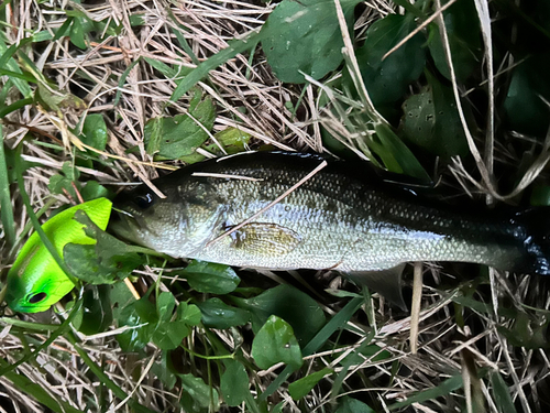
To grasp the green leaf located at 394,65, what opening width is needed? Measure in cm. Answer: 2.8 cm
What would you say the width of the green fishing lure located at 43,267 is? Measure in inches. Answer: Close to 1.1 in.
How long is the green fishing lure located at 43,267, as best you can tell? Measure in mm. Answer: 63 mm, roughly.
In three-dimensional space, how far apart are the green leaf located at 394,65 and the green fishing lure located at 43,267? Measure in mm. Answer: roughly 174 mm
